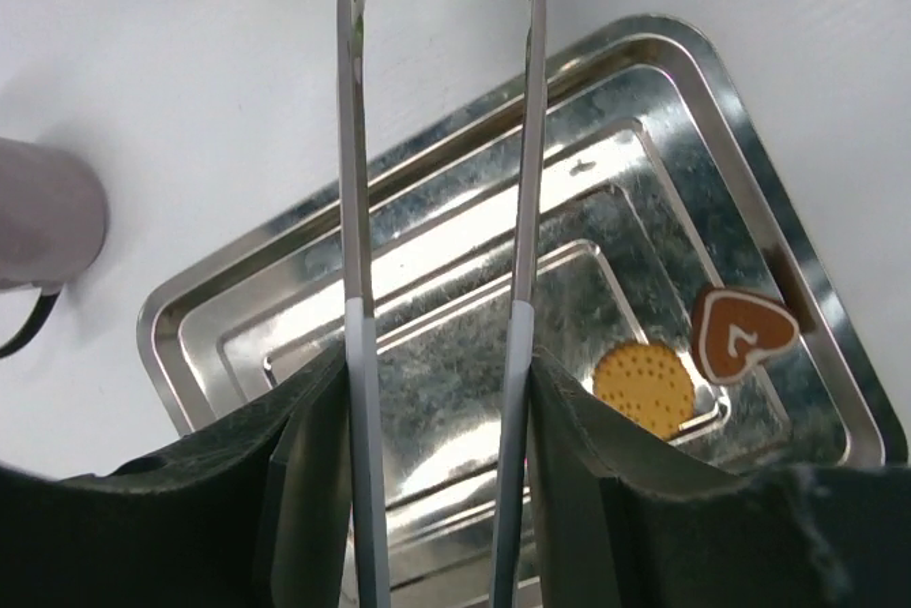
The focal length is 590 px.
Pushing it toward the image centre, which direction does the brown heart cookie go: left or right?
Answer:
left
To get the brown heart cookie out of the picture by the longest sideways route, do I slide it left or right?
Answer:
left
